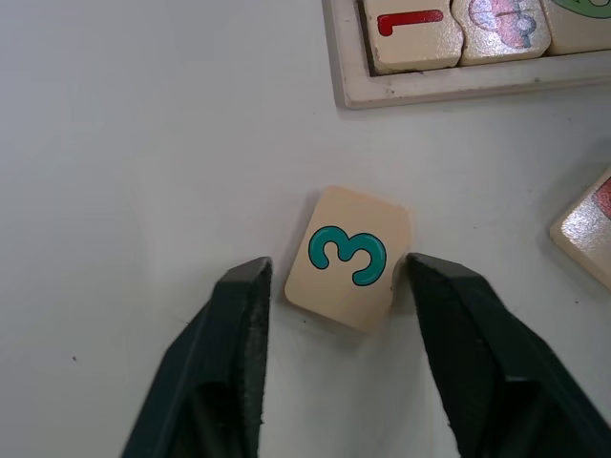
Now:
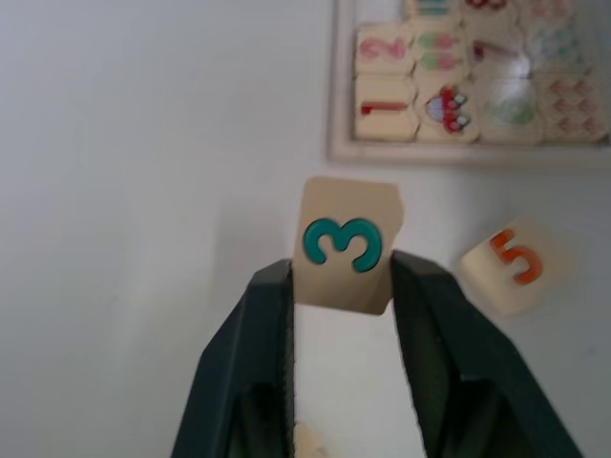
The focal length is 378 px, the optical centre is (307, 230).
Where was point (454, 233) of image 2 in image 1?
[536, 190]
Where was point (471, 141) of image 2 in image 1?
[540, 55]
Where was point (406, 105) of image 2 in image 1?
[441, 13]
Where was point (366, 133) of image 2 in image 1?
[390, 62]
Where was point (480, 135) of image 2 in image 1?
[553, 45]
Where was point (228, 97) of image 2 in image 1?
[185, 37]
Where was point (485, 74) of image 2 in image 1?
out of view
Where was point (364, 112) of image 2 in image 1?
[383, 30]
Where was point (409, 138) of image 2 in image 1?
[452, 62]
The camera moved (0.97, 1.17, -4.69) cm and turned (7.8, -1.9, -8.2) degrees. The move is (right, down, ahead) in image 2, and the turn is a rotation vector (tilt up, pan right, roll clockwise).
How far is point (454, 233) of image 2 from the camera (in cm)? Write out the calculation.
Same point in image 1: (536, 190)
Lens distortion: small
With the camera's turn undone = (536, 190) rotated by (-7.8, 1.9, 8.2) degrees = (553, 276)
Disparity in x = 553 - 454 = 99 px
Pixels from centre = 553 - 307 = 246 px
Depth = (focal length * move right - pixels from centre * move ahead) / disparity = (378 * 0.97 - 246 * (-4.69)) / 99 = (366.66 - (-1153.74)) / 99 = 1520.4 / 99 = 15.4 cm
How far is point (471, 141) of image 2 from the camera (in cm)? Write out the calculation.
Same point in image 1: (540, 55)
Lens distortion: small
With the camera's turn undone = (540, 55) rotated by (-7.8, 1.9, 8.2) degrees = (565, 145)
Disparity in x = 565 - 471 = 94 px
Pixels from centre = 565 - 307 = 258 px
Depth = (focal length * move right - pixels from centre * move ahead) / disparity = (378 * 0.97 - 258 * (-4.69)) / 94 = (366.66 - (-1210.02)) / 94 = 1576.68 / 94 = 16.8 cm
